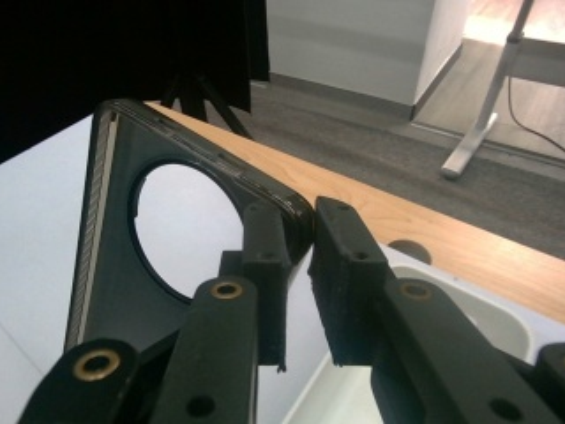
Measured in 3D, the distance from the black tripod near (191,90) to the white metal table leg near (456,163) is 110.3 cm.
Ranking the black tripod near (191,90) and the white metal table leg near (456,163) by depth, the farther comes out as the black tripod.
